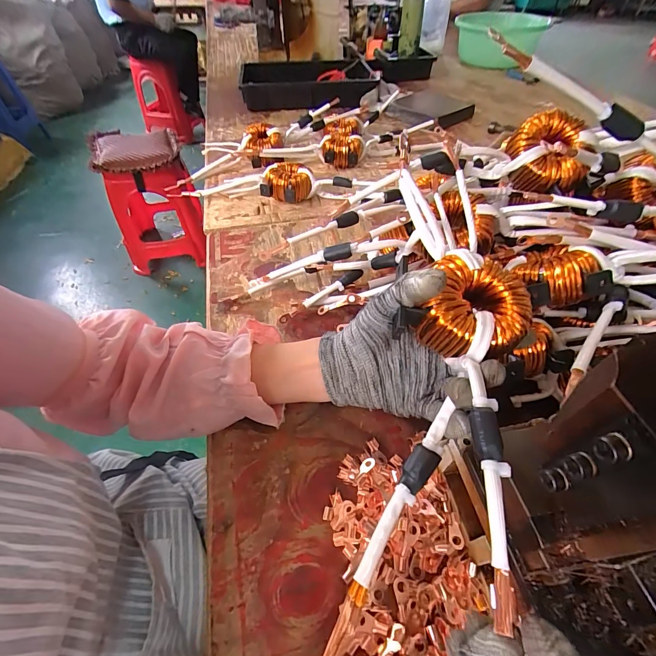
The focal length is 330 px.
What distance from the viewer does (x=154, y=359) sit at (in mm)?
289

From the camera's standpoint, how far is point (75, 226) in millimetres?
1739

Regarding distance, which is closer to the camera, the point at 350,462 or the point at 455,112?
the point at 350,462

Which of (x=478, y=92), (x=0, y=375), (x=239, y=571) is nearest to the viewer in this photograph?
(x=0, y=375)

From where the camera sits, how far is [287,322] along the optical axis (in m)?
0.423

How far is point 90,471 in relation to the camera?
9.95 inches

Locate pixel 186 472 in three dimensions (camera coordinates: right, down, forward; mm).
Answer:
(-172, 175, 407)

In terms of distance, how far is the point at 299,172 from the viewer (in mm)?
566

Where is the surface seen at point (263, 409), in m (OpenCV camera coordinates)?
(-0.057, 0.072, 0.296)

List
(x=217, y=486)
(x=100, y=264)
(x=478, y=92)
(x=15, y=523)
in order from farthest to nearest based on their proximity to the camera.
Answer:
(x=100, y=264)
(x=478, y=92)
(x=217, y=486)
(x=15, y=523)

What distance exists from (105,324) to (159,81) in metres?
2.583

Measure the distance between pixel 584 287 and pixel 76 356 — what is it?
1.399 feet

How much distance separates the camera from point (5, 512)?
171 millimetres

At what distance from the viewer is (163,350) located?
1.000ft

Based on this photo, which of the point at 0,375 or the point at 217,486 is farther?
the point at 217,486

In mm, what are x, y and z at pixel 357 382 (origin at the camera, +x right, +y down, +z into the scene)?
(24, 43, 265)

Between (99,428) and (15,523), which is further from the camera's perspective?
(99,428)

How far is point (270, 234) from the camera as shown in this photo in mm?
536

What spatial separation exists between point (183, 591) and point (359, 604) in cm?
22.7

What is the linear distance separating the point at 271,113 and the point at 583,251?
0.841 m

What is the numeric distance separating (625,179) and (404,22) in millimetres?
1026

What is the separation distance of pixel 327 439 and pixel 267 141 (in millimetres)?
579

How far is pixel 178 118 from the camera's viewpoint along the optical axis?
7.342 ft
